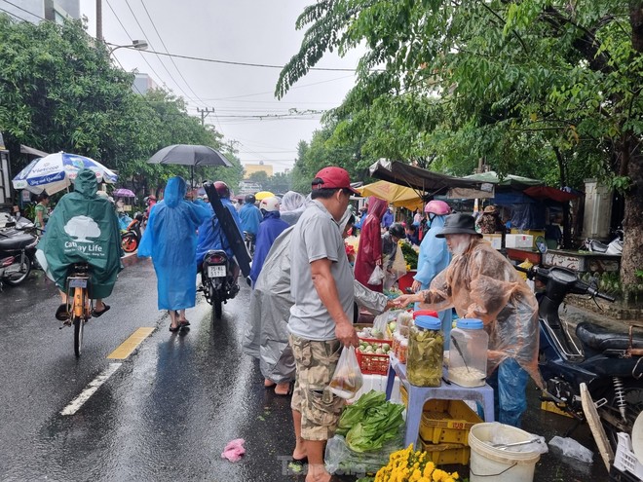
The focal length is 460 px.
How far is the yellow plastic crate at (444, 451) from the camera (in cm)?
324.2
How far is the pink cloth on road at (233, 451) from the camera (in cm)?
338.7
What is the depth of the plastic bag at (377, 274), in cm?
680.1
